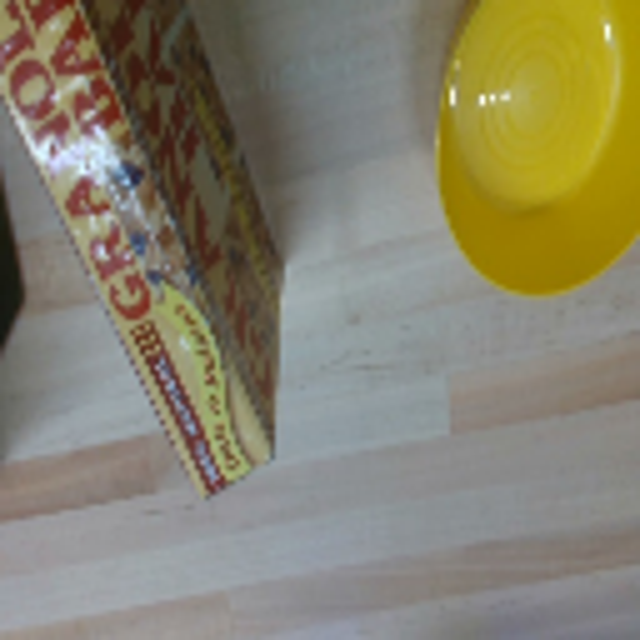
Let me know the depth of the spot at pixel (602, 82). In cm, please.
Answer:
32.5
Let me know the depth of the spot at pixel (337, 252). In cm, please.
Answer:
35.7
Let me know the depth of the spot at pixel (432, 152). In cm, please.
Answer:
33.7
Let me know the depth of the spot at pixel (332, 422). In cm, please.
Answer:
40.0
